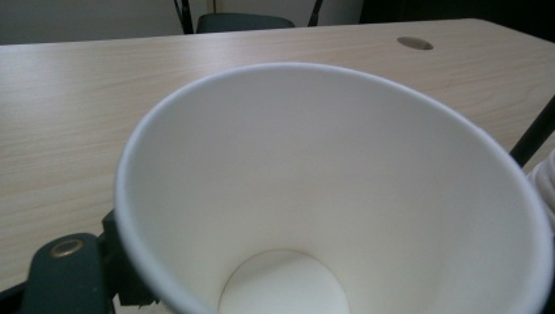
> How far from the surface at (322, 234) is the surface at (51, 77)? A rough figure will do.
26 cm
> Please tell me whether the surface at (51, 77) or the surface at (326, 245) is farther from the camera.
the surface at (51, 77)
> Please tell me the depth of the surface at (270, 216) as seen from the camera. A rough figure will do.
12 cm
